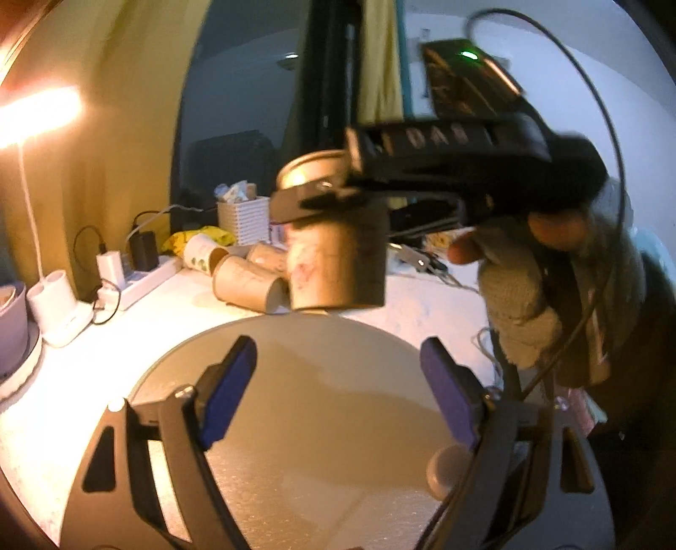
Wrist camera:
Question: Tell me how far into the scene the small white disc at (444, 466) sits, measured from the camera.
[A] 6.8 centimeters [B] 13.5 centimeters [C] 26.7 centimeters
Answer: B

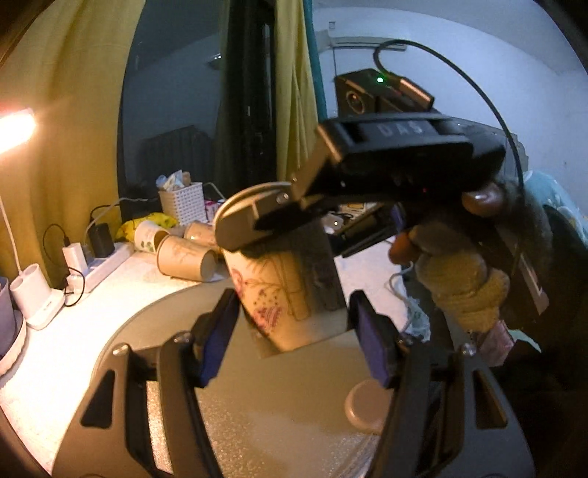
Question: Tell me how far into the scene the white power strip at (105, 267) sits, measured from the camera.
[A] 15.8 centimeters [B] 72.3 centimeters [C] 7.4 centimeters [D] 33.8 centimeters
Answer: D

